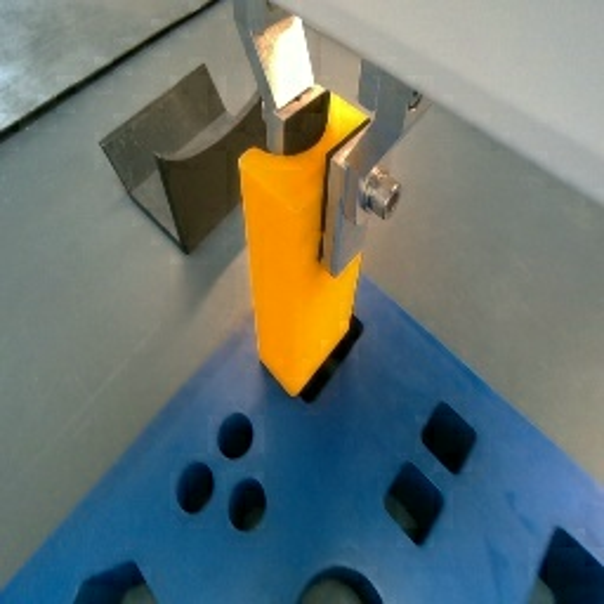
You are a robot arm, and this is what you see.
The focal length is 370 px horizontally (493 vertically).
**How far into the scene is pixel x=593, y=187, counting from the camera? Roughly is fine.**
6 centimeters.

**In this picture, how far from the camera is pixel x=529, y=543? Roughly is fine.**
17 centimeters.

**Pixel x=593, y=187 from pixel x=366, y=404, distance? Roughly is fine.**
15 centimeters.

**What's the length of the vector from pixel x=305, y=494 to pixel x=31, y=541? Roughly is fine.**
17 centimeters.

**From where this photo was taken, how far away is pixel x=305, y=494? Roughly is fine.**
18 centimeters.

